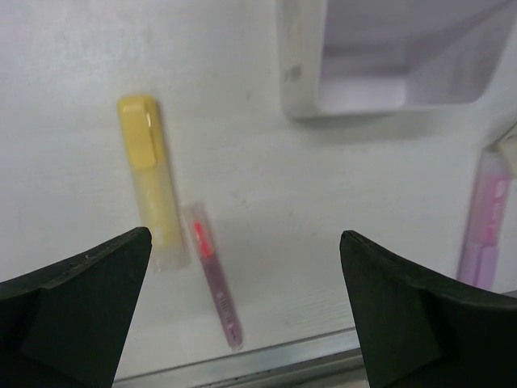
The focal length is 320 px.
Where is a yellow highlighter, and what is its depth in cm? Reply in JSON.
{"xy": [137, 109], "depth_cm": 19.7}
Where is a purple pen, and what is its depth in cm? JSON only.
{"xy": [195, 212], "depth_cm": 22.5}
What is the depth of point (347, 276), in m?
0.14
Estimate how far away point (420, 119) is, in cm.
23.9
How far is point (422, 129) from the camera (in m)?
0.24
